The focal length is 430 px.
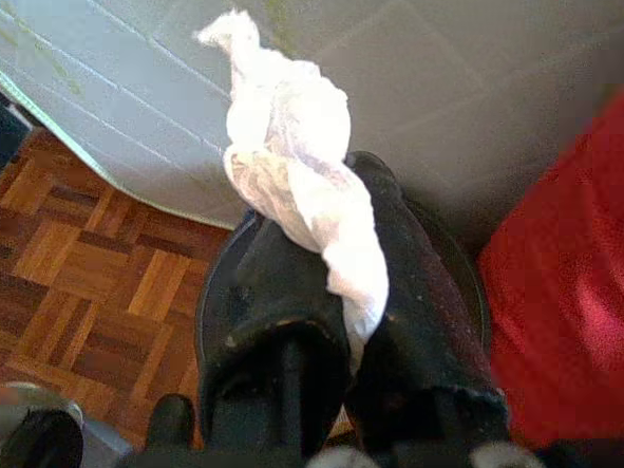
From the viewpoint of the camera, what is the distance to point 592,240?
22.6 cm

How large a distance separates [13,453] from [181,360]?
387mm

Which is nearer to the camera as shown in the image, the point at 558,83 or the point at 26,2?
the point at 558,83

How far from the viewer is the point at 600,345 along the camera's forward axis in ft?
0.86

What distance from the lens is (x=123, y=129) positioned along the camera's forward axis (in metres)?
0.54

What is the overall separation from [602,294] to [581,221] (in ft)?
0.14

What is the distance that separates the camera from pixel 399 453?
0.06m

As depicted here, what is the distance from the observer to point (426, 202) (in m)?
0.48

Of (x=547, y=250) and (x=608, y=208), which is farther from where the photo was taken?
(x=547, y=250)

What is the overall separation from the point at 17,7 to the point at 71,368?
58.7 centimetres

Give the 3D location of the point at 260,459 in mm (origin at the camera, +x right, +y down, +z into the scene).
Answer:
(-7, 30, 58)

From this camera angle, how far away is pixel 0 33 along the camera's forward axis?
0.43 metres

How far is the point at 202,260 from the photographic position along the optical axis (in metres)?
0.77

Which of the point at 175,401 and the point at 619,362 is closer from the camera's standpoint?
the point at 175,401

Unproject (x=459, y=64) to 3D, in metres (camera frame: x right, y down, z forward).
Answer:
(0.100, -0.114, 0.286)

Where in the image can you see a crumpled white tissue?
(296, 182)

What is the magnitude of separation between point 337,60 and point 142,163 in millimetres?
419

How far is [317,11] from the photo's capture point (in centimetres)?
28.1
